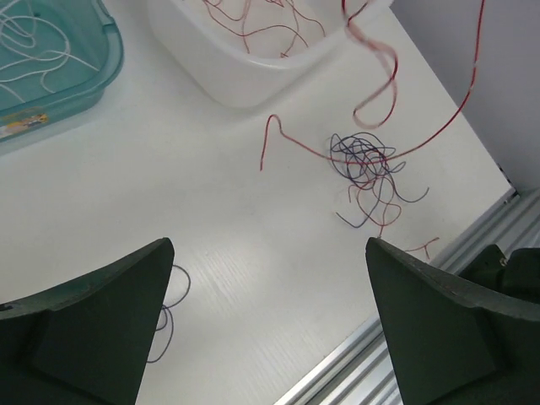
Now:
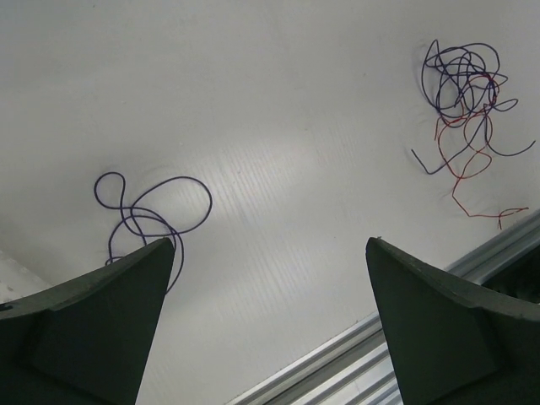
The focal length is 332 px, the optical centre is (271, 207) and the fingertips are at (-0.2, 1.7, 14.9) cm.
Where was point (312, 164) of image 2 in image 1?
[263, 239]
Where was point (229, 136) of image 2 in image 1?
[196, 230]
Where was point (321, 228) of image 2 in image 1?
[280, 285]
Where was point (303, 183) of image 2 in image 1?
[258, 254]
